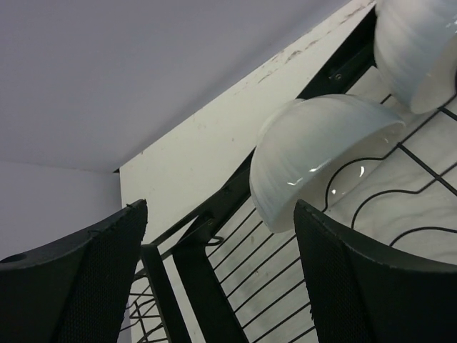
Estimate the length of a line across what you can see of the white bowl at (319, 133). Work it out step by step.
True span ≈ 9.8 cm
Opposite edges: (253, 200), (367, 101)
Apparent span = √((367 - 253)² + (200 - 101)²) = 151 px
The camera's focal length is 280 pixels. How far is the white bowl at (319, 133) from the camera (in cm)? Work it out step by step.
Distance from the camera = focal length · true span / apparent span = 280 · 9.8 / 151 = 18.2 cm
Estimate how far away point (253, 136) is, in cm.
34.9
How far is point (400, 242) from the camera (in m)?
0.23
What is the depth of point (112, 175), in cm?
62.4
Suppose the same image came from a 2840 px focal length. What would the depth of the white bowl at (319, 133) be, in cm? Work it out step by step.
Distance from the camera = focal length · true span / apparent span = 2840 · 9.8 / 151 = 184.3 cm
